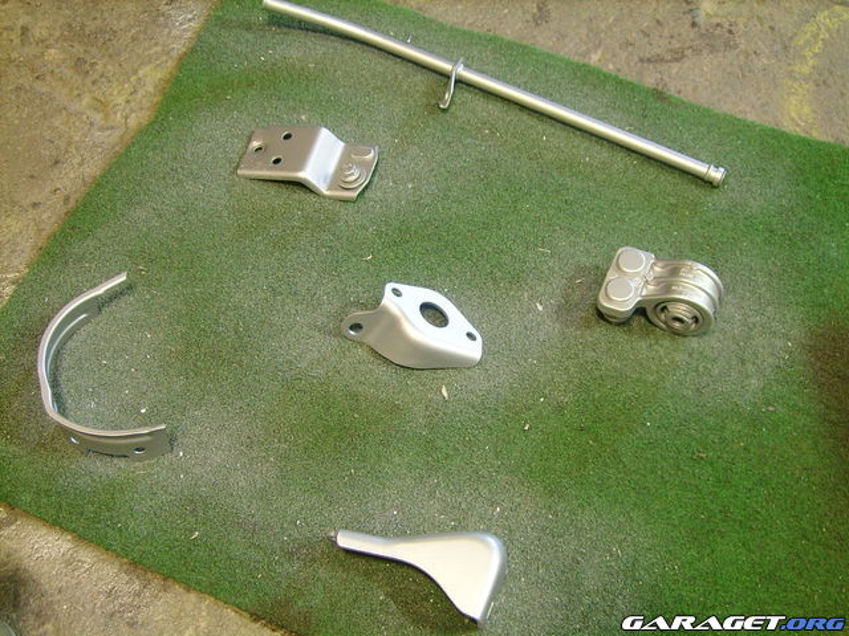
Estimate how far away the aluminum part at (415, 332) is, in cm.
107.8
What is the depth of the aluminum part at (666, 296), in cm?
107.7
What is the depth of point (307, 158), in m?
1.168
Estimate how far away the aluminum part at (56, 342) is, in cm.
105.7
